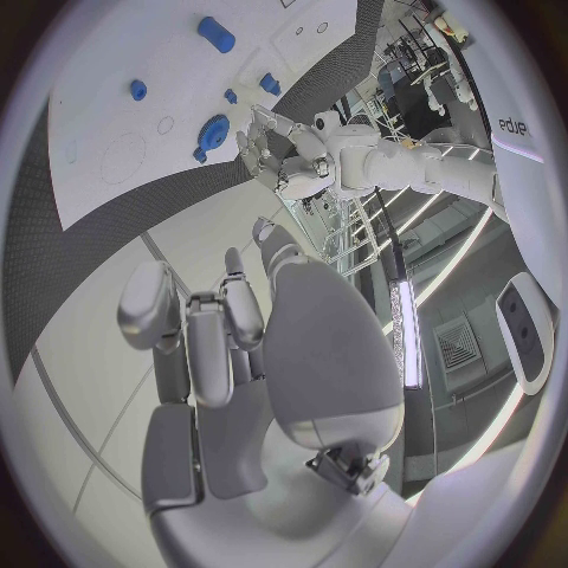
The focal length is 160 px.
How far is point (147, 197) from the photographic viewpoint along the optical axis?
212 mm

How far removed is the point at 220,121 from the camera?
0.202m

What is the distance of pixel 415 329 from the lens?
46.6 centimetres

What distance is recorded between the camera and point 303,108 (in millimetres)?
374

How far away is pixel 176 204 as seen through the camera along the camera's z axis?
32.6cm

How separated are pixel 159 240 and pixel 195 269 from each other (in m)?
0.300

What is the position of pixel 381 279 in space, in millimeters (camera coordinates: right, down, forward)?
(1699, -41, 2290)

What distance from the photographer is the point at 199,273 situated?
3.419 feet

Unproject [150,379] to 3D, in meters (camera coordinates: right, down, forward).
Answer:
(-0.833, 0.505, 0.768)

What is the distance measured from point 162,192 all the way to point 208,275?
34.53 inches

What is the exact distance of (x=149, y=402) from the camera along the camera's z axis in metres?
0.742

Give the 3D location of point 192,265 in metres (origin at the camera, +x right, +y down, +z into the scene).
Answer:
(-0.600, -0.097, 1.009)

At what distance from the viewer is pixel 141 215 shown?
0.234 m

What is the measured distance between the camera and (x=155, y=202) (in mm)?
246

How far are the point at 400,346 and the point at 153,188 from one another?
0.818 m
